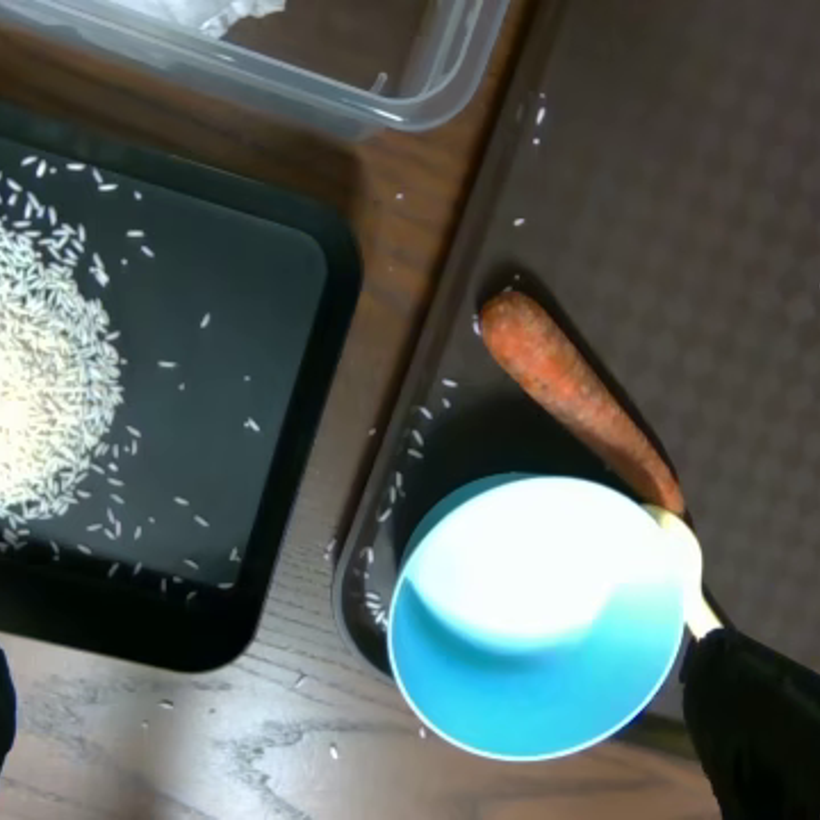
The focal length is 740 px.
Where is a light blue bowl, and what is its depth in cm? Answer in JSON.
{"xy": [536, 600], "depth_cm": 33.1}
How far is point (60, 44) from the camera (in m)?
0.278
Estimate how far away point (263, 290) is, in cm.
30.0
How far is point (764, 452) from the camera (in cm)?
33.3
